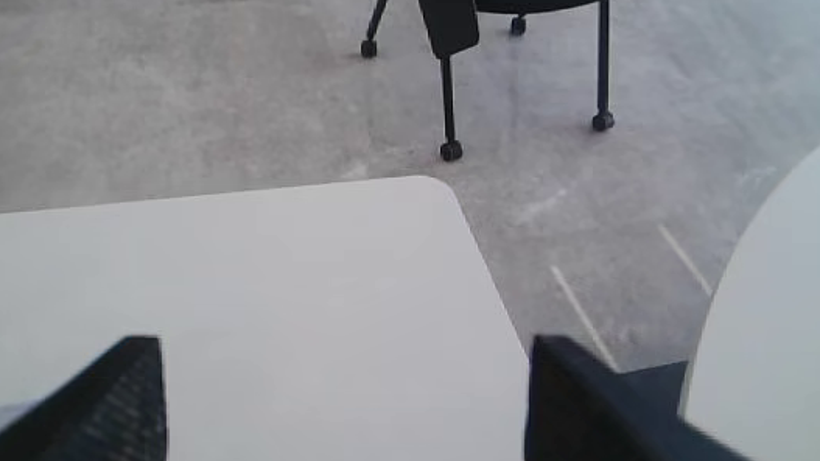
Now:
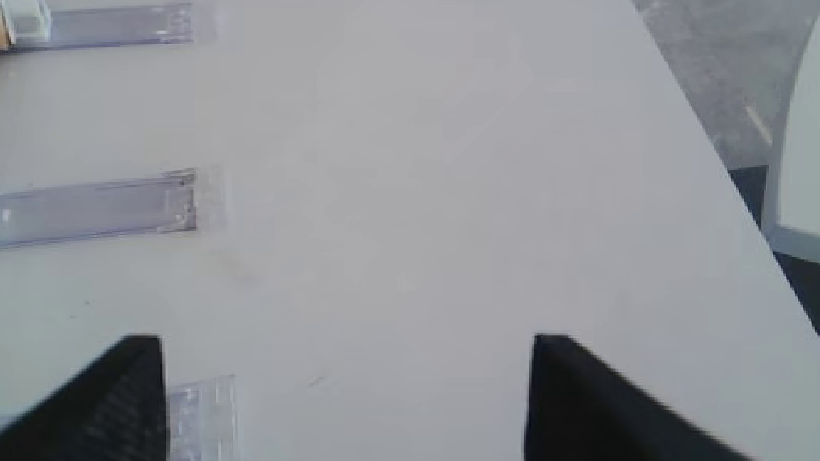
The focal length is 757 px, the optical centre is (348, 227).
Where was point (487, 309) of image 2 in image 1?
out of view
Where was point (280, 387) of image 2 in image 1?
out of view
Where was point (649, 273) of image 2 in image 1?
out of view
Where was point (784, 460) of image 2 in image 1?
out of view
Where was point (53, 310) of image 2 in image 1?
out of view
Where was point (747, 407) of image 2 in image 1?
out of view
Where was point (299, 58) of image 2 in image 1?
[225, 457]
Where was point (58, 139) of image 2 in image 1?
out of view
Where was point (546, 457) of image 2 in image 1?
on the gripper
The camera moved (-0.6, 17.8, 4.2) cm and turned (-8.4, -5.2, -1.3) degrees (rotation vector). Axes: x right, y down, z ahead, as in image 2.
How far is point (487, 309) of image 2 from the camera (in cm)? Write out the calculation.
Match in image 1: out of view, so can't triangulate
Depth by eye ≈ 36.5 cm
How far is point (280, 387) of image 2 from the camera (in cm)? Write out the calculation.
Match in image 1: out of view, so can't triangulate
Depth by eye ≈ 33.8 cm
